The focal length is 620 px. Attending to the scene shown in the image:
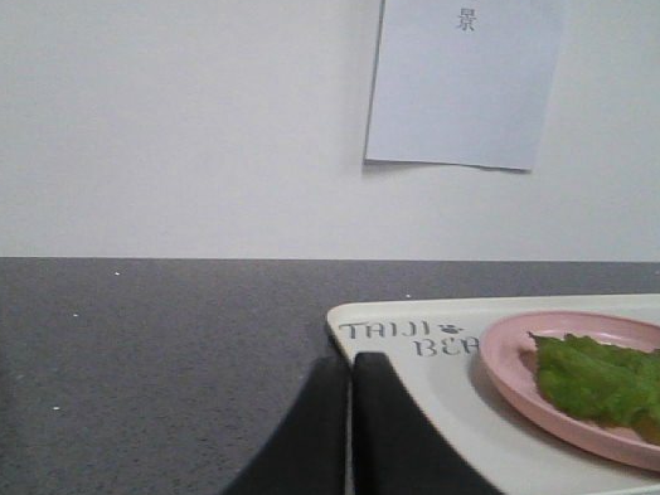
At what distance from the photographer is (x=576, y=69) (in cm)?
71.2

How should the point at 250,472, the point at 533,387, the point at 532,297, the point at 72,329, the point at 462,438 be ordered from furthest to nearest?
the point at 532,297, the point at 72,329, the point at 533,387, the point at 462,438, the point at 250,472

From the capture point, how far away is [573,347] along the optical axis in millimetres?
467

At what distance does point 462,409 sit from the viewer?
408 mm

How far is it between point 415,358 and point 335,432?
1.327 ft

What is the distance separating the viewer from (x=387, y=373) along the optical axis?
4.14 inches

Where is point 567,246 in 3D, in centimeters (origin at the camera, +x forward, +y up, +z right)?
(77.9, 0.2, 29.9)

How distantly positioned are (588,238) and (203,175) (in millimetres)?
480

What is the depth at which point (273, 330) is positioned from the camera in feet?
1.706

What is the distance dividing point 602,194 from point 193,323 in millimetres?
528

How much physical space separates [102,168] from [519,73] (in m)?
0.467

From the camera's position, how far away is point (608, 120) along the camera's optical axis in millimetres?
738

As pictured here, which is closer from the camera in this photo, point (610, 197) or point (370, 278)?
point (370, 278)

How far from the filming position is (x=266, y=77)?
65.8cm

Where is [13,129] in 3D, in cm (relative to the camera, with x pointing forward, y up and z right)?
(63.4, 11.9, -31.7)

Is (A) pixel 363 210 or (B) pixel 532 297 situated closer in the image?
(B) pixel 532 297

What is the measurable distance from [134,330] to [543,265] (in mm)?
496

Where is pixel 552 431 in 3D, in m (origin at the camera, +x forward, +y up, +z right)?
(0.371, -0.110, 0.133)

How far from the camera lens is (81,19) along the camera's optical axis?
0.614 metres

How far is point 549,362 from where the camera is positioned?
440 mm

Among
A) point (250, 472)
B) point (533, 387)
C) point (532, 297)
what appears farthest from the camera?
point (532, 297)

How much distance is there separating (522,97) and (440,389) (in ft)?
1.349
